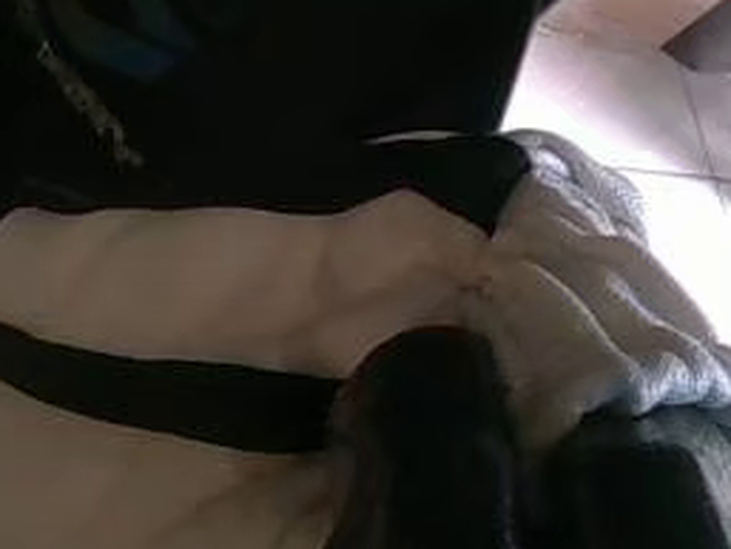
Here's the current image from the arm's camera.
the surface at (385, 1) depth estimate - 14.2 inches.
excess range of the bunched white cloth at pixel (228, 288) relative to the surface at (533, 339) - 1.6 inches.
the surface at (58, 302) range from camera - 5.6 inches.
the surface at (388, 32) range from camera - 14.4 inches.
the surface at (194, 228) depth - 5.3 inches.
depth margin the surface at (86, 109) over the surface at (311, 7) - 4.5 inches.
